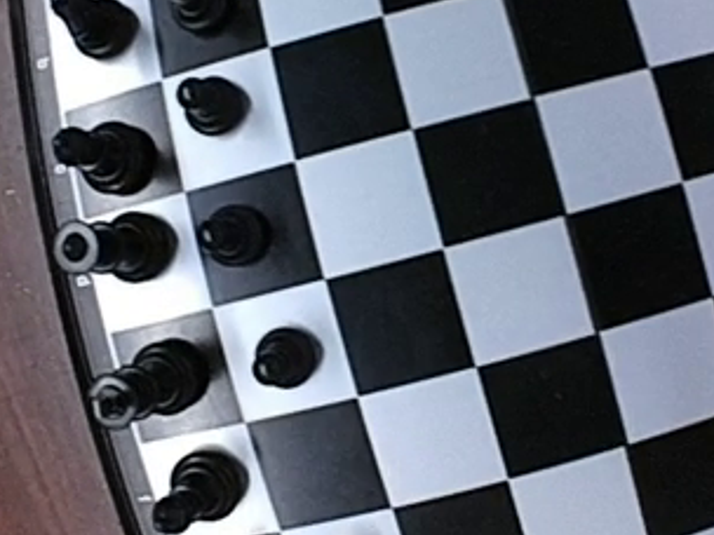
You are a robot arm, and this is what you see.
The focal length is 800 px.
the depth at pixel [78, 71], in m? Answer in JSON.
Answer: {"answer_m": 0.214}
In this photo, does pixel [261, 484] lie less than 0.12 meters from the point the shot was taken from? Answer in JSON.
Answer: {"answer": false}
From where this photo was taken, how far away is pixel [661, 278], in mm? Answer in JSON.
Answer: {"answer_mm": 195}
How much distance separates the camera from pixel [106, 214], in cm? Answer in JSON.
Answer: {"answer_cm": 21.3}
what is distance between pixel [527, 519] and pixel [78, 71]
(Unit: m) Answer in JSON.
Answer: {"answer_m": 0.173}
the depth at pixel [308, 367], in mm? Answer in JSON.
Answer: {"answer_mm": 205}
